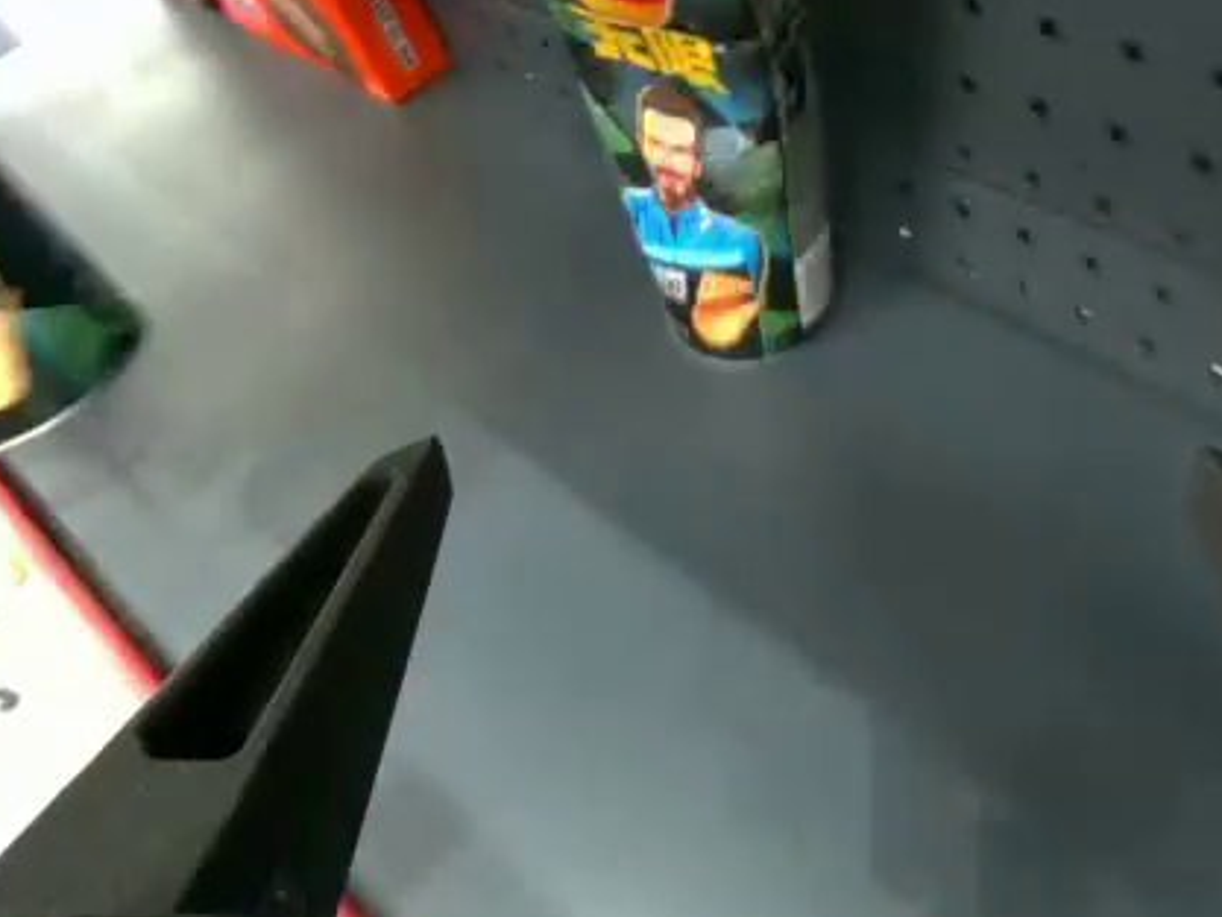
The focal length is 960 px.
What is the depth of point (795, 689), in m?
0.29
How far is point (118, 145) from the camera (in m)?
0.52
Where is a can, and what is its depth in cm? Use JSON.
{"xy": [690, 51], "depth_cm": 25.8}
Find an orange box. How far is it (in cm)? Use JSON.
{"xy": [353, 21], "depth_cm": 45.0}
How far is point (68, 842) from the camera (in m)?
0.07
